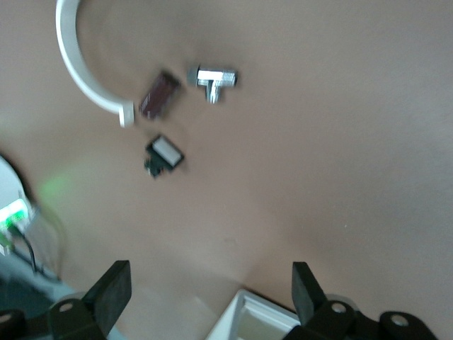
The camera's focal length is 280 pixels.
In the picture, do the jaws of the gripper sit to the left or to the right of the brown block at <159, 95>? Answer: right
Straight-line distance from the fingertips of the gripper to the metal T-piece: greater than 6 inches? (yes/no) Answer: yes
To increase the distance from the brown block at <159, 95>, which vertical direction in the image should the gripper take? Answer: down
